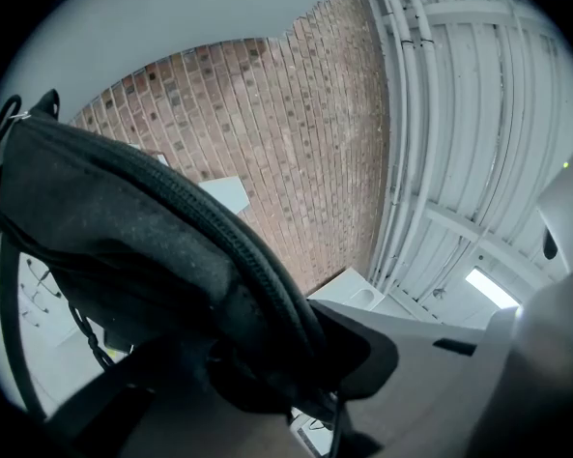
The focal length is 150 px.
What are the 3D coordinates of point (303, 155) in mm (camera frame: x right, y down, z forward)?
(104, -459, 846)

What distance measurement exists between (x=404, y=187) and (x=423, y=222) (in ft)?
2.33

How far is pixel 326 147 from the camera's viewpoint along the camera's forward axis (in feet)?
2.90

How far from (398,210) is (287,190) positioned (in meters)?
1.38

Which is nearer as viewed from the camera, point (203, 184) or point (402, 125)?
point (203, 184)

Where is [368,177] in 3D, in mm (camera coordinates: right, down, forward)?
(765, -490, 1215)

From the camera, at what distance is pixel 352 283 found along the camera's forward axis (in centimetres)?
155.0

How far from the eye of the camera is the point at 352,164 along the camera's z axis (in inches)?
41.52

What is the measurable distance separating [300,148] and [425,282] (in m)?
2.73

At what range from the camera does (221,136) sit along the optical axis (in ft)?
2.01

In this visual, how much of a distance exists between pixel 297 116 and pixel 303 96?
0.13m

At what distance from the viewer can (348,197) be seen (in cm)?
120.7

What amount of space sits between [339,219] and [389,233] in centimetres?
94.9

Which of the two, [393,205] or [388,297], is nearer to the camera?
[393,205]

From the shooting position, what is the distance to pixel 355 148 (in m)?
0.99

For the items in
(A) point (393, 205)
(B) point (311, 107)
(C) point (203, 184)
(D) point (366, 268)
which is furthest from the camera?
(D) point (366, 268)

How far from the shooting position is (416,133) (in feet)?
2.77

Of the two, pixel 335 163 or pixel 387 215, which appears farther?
pixel 387 215

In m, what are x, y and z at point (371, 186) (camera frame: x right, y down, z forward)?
(0.841, -0.424, 1.295)

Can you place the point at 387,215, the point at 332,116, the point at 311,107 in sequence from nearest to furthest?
the point at 311,107 < the point at 332,116 < the point at 387,215

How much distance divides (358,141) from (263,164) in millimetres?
786

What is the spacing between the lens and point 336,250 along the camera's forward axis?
4.924 feet

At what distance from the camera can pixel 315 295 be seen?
156.4 centimetres
